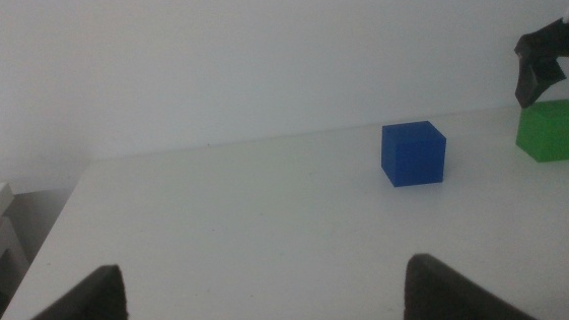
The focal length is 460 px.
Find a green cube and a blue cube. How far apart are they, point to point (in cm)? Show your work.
Green cube: at (549, 126), depth: about 48.7 cm
Blue cube: at (413, 143), depth: about 47.0 cm
Offset in the image plane: about 15.0 cm
Depth offset = 48.7 - 47.0 = 1.7 cm
Total distance = sqrt(offset in the image plane^2 + depth offset^2) = sqrt(15.0^2 + 1.7^2) = 15.1 cm
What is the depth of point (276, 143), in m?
0.645
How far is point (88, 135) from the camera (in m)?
0.647
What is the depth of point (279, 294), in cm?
37.5
